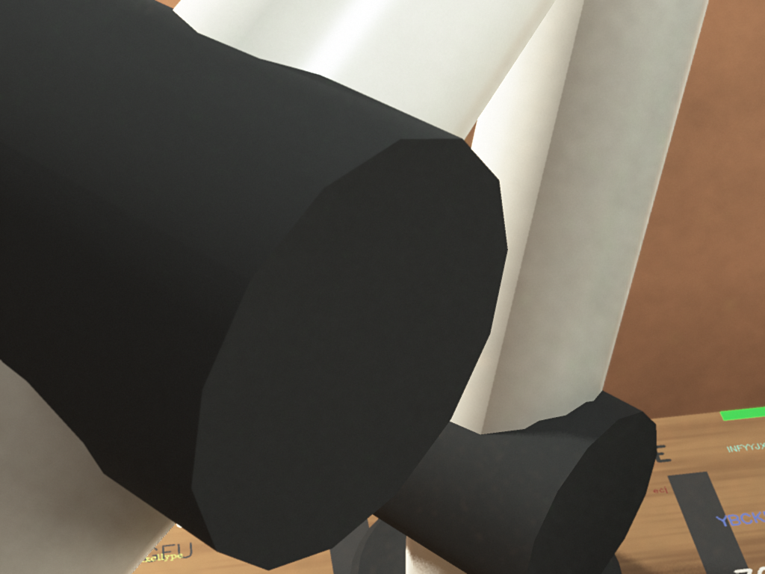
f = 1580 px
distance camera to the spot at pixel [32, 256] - 30.4 centimetres
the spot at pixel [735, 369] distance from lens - 125.8 centimetres
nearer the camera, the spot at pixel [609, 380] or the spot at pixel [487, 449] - the spot at pixel [487, 449]
